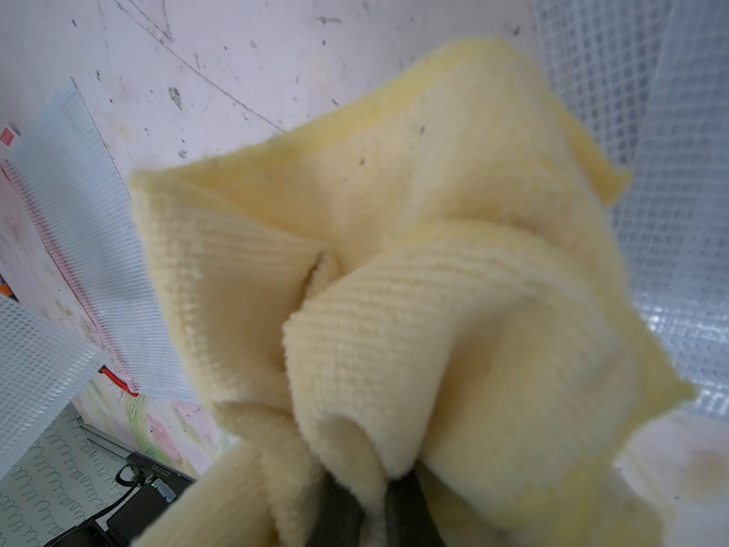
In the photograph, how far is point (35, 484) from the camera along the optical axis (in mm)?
545

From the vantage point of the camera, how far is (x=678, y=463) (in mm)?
113

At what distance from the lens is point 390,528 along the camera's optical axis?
2.42 inches

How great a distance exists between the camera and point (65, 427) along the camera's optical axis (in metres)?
0.58

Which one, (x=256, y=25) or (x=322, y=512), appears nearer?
(x=322, y=512)

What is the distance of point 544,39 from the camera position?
8.5 centimetres

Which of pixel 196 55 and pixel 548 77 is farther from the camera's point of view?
pixel 196 55

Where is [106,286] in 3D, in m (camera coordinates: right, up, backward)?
(-0.237, -0.011, -0.282)

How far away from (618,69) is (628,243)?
4.6 centimetres

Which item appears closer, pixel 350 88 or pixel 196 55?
pixel 350 88

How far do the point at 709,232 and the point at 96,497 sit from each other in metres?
0.91

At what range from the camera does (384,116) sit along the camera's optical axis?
0.208 ft

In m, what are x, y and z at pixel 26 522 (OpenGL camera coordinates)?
(-0.580, -0.398, -0.530)

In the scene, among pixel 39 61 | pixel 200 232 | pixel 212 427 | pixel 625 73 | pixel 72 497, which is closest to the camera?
pixel 200 232

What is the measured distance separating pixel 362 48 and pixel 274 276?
0.09m

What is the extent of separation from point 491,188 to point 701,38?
70 millimetres

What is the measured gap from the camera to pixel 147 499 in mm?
403

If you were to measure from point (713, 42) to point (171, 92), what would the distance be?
206 mm

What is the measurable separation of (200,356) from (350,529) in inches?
1.74

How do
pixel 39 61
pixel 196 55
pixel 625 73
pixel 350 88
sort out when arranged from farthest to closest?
pixel 39 61
pixel 196 55
pixel 350 88
pixel 625 73

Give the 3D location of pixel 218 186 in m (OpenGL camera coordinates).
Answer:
(-0.032, 0.018, -0.067)

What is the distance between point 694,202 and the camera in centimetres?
8.3

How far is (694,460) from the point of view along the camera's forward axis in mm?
110
